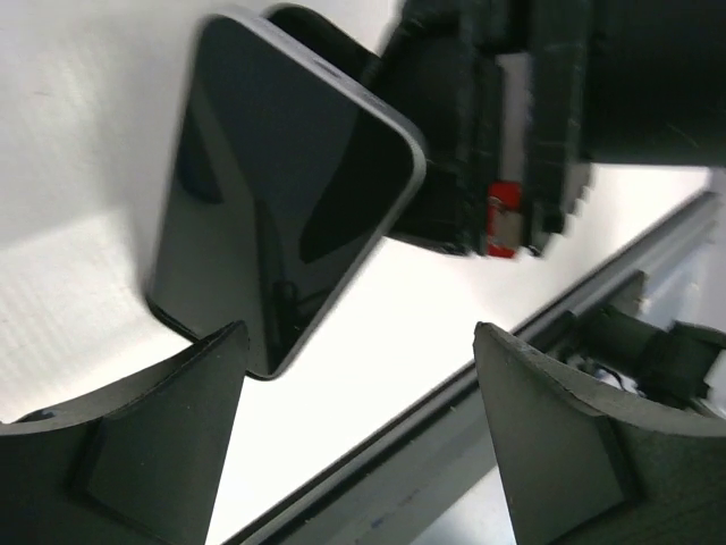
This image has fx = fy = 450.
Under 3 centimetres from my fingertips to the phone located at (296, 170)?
No.
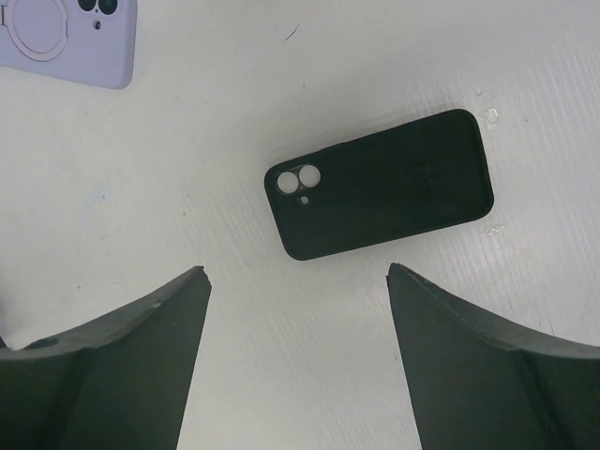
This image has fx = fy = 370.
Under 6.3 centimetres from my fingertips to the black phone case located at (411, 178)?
No.
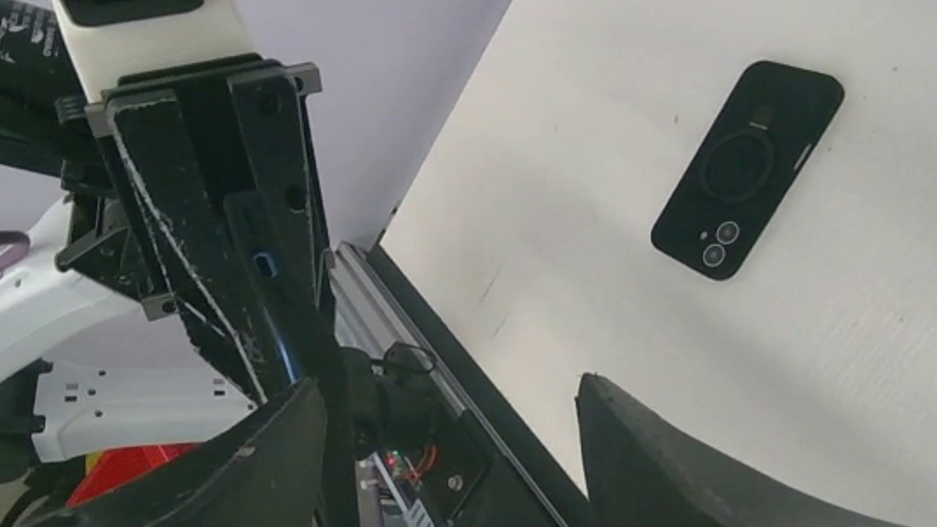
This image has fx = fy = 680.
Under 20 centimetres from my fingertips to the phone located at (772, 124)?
No.
